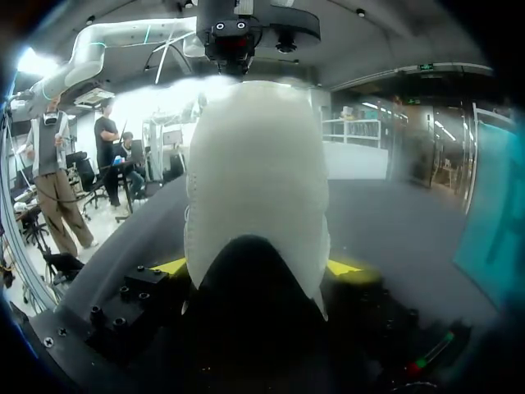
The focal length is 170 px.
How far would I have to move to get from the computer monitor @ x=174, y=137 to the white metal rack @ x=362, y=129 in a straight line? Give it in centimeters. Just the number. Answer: 451.7
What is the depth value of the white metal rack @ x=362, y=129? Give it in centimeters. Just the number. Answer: 304.3
